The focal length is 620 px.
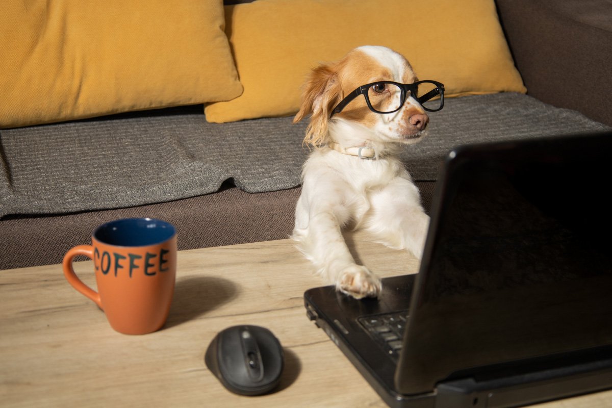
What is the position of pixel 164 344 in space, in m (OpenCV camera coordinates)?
(-0.18, 0.17, 0.78)

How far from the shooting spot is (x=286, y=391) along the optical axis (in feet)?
2.28

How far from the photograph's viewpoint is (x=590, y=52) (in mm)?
2268

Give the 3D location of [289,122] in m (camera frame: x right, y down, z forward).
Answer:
(-0.06, -0.28, 2.16)

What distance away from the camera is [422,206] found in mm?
1411

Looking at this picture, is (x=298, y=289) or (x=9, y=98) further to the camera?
(x=9, y=98)

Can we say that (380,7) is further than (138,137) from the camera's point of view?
Yes

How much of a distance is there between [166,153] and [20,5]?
65 cm

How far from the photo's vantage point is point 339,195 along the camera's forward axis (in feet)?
4.44

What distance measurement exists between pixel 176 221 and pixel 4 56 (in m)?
0.83

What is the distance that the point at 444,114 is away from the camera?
226 cm

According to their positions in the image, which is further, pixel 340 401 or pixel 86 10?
pixel 86 10

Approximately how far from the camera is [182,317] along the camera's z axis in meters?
0.84

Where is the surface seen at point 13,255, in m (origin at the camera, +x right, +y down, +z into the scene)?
(-0.68, 0.12, 1.45)

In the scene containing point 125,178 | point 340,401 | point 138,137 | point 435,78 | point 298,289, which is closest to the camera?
point 340,401

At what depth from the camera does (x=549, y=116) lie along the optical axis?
225 cm

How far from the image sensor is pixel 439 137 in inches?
80.2

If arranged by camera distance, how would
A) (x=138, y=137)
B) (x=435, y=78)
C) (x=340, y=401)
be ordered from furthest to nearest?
(x=435, y=78) → (x=138, y=137) → (x=340, y=401)

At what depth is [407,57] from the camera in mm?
2307

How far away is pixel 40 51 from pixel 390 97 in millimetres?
1151

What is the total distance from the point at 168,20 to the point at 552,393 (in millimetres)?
1748

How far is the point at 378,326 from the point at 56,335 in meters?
0.41

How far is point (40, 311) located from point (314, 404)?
1.36 ft
